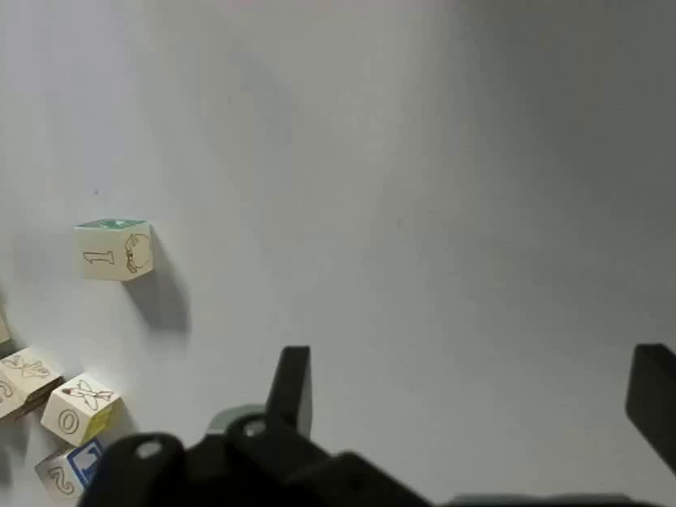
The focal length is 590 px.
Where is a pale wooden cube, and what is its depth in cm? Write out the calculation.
Pixel: (114, 240)
Edge pixels: (112, 219), (115, 280)
Apparent span = √((115 - 112)² + (280 - 219)²) = 61 px
Real span ≈ 3.5 cm
Distance = focal length · real span / apparent span = 590 · 3.5 / 61 = 33.9 cm
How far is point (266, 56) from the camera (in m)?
0.32
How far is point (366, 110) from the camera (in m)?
0.31
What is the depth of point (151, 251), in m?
0.36
